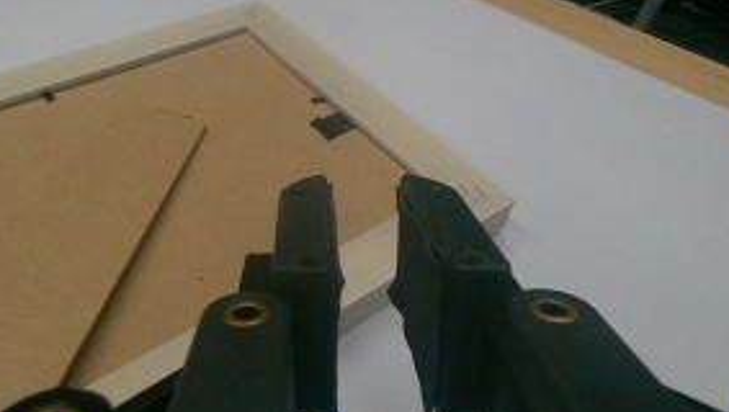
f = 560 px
Q1. Point (57, 382) or point (452, 37), which one's closer?
A1. Point (57, 382).

Q2. Depth to point (179, 39), please.
A2. 294 millimetres.

Q3. How far does point (560, 207) lie from the point of view of this shot?
A3. 268 millimetres.

Q4. How far does the camera sit from point (645, 137)?
A4. 311 millimetres.

Q5. Check: point (480, 96) nearer than 800 millimetres to camera? (yes/no)
A5. Yes.

Q6. How far does the camera sit from point (191, 114)?
A6. 260 millimetres.

Q7. I'm wondering how far point (645, 137) is from point (452, 37).
A7. 127 millimetres.

